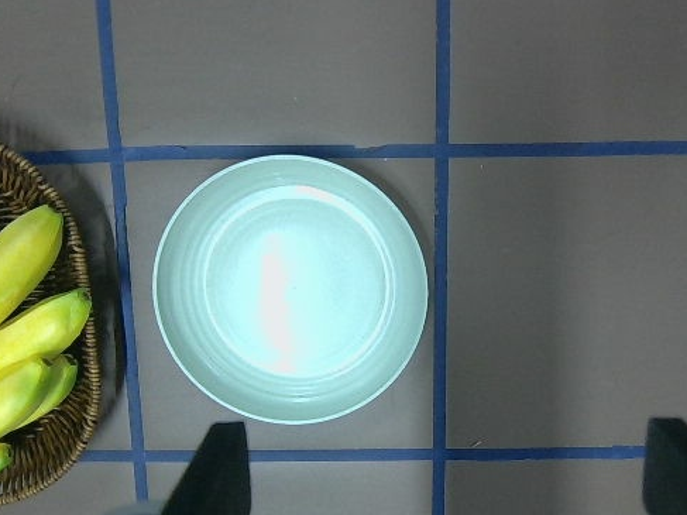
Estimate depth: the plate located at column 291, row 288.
around 50.0 cm
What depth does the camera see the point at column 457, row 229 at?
around 48.8 cm
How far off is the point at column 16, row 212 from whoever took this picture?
around 50.3 cm
